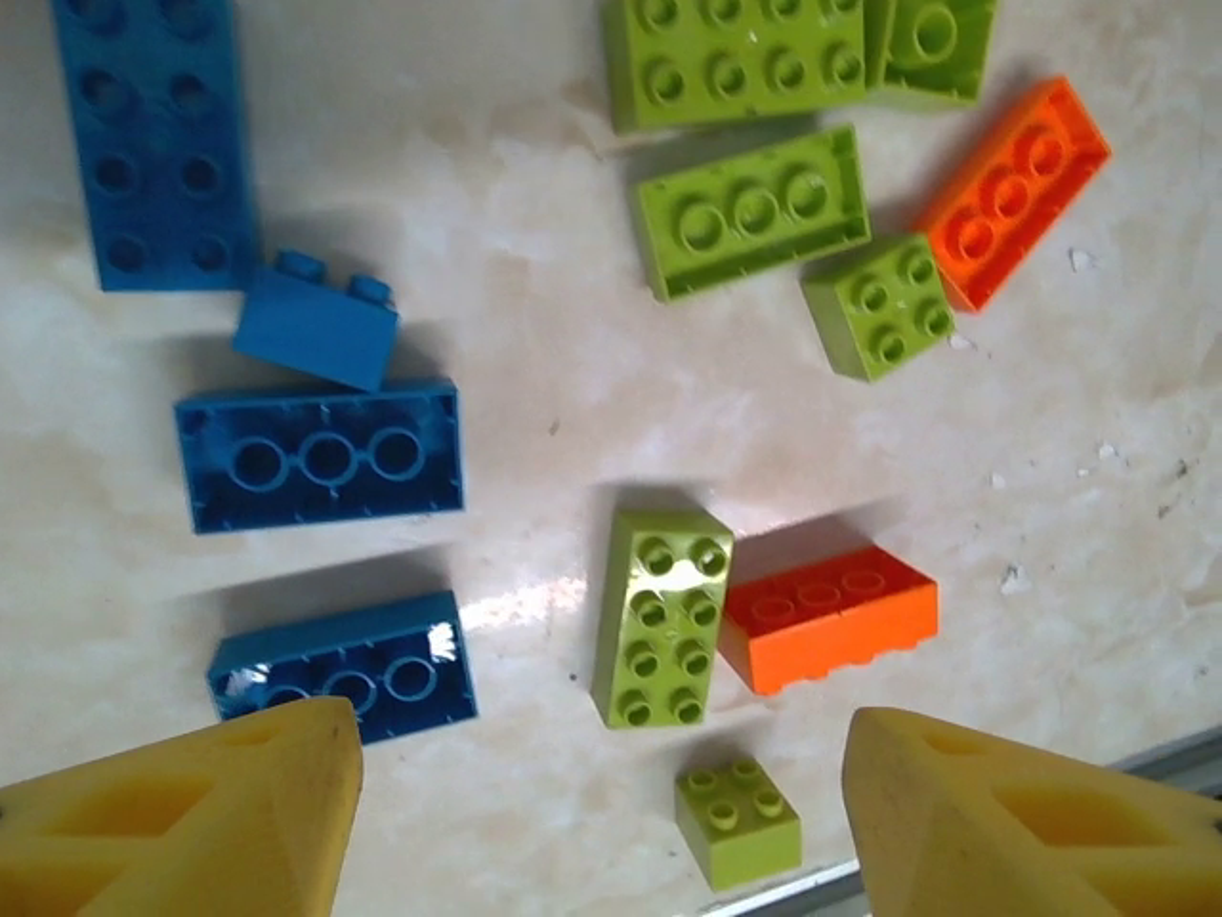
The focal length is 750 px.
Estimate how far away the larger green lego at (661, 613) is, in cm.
22.4
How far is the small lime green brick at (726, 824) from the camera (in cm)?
24.5
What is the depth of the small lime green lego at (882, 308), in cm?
20.5
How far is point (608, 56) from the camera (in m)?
0.192
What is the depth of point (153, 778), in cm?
7.1
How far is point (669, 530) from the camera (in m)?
0.215
